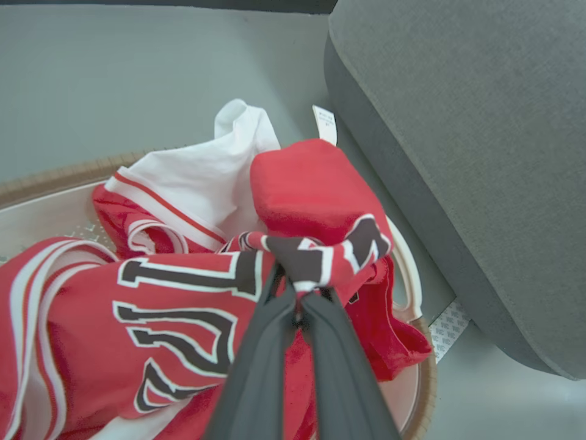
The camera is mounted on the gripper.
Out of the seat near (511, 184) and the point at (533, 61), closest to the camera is the point at (533, 61).
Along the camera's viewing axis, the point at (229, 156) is 0.18 m out.
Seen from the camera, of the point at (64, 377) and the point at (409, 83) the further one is the point at (409, 83).
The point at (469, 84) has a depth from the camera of 0.29 m.
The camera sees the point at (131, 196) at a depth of 0.17 m.
